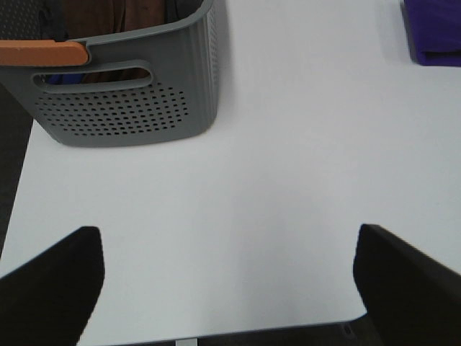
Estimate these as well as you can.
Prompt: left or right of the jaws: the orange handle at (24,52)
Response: The answer is left.

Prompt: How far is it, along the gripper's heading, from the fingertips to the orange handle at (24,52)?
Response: Roughly 0.227 m ahead of the tips.

